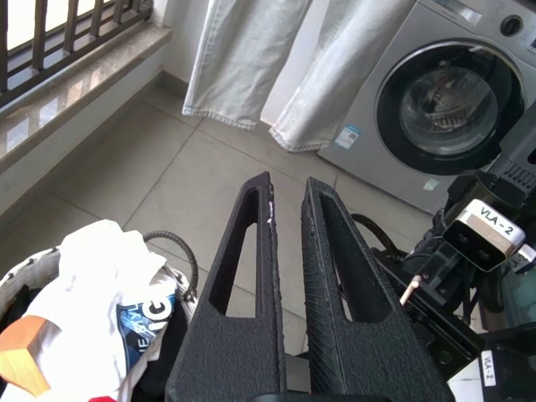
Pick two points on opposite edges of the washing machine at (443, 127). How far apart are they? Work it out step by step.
Real size ≈ 77.7 cm
Edge pixels: (399, 198), (524, 1)
Apparent size = √((524 − 399)² + (198 − 1)²) = 233 px
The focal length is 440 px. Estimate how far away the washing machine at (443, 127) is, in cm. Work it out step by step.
Distance = focal length × real size ÷ apparent size = 440 × 77.7 ÷ 233 = 146.7 cm
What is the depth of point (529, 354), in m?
0.453
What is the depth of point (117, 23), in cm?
130.3
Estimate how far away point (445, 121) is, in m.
1.649
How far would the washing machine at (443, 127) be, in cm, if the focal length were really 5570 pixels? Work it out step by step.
Distance = focal length × real size ÷ apparent size = 5570 × 77.7 ÷ 233 = 1857.5 cm
